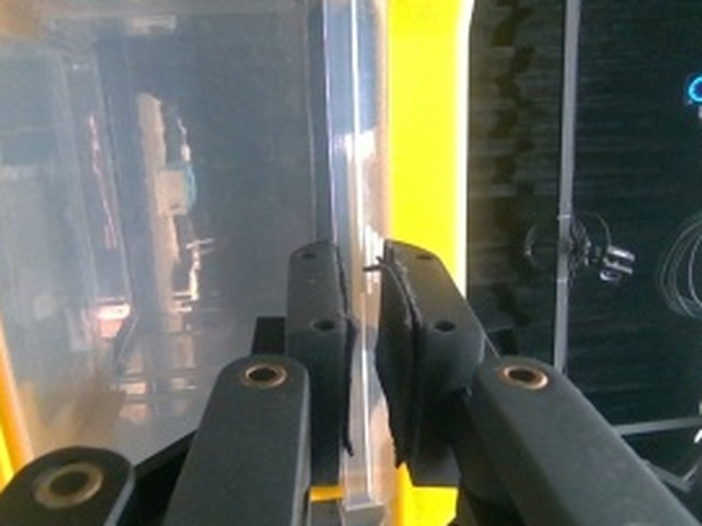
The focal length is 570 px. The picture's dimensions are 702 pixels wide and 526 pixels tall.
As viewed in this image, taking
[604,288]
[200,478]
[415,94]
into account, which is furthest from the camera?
[604,288]

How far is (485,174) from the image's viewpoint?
2152 mm

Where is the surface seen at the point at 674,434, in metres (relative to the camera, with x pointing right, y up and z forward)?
(1.305, -0.693, 2.338)

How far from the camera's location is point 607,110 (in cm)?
218.0

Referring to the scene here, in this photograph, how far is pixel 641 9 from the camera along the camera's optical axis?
2.178 meters

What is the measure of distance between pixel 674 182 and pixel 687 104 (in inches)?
36.62

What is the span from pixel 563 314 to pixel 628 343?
0.356 m

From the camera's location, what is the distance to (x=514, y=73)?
213.6 cm

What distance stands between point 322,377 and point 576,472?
0.035 metres

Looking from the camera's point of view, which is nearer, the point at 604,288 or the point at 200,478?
the point at 200,478

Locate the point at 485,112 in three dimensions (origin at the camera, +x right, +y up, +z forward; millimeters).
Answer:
(493, 555, 2126)

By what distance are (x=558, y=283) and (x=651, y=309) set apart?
1.501 feet

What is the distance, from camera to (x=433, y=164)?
0.313 feet

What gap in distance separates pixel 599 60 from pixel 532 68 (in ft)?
0.834

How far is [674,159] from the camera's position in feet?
7.367

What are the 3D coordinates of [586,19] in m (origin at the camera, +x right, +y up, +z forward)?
(0.865, 0.898, 2.143)

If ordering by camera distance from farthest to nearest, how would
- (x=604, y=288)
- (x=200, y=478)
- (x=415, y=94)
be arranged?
(x=604, y=288) → (x=415, y=94) → (x=200, y=478)

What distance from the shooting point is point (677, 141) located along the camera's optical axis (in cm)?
224.3

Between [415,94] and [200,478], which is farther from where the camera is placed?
[415,94]

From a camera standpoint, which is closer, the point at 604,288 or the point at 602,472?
the point at 602,472

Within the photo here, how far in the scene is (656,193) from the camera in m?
2.236

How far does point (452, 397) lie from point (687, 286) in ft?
4.573

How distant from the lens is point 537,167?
2169 millimetres
